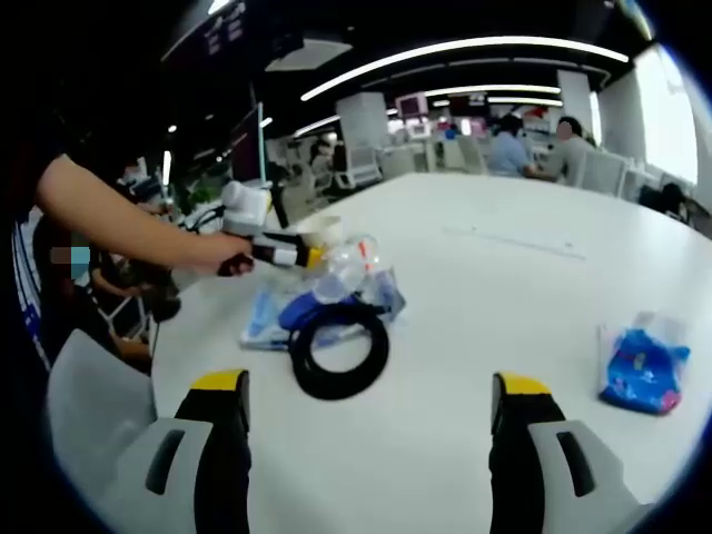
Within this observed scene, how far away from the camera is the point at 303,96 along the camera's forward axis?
14.180 ft

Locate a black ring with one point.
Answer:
(339, 350)

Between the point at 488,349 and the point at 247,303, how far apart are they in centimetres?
35.8

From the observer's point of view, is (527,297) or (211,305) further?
(211,305)

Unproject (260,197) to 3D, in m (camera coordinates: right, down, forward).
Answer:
(-0.149, -0.103, 0.299)

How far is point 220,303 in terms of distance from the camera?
0.38 meters

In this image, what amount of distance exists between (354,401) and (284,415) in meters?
0.07

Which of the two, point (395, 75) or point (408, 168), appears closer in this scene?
point (408, 168)

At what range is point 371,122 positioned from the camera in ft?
15.71

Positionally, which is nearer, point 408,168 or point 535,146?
point 535,146

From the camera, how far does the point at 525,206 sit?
0.49 m

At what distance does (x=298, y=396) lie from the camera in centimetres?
19.8

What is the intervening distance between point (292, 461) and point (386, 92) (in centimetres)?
638.2

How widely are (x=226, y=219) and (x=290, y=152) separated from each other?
5.90 meters

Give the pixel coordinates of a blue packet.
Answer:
(640,373)

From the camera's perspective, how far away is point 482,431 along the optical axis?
0.443 feet

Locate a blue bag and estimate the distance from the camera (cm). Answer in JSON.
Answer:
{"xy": [267, 317], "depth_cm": 30.2}

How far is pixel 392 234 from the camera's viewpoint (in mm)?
478

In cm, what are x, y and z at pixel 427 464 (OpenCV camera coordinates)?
(4.4, 14.1, 12.4)

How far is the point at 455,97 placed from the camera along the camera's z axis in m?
2.45
